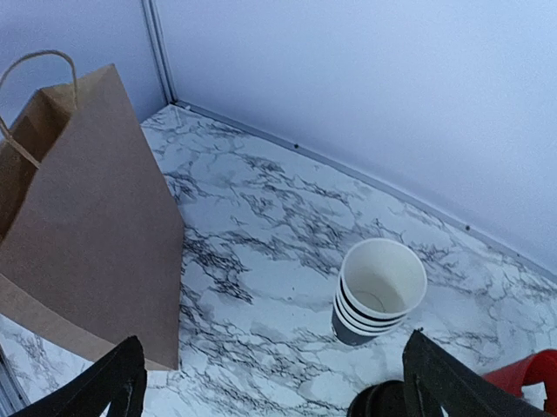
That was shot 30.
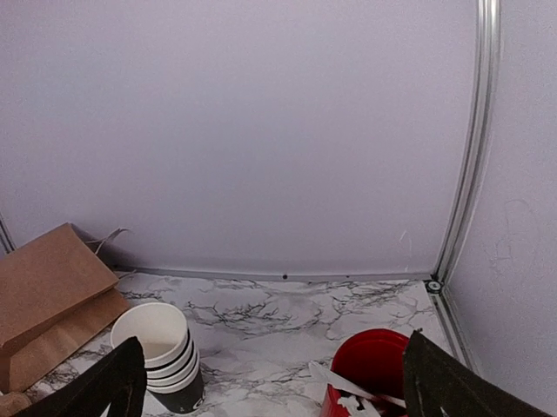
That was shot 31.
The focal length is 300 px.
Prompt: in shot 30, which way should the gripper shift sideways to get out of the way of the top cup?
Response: Left

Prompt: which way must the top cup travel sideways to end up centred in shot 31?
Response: Right

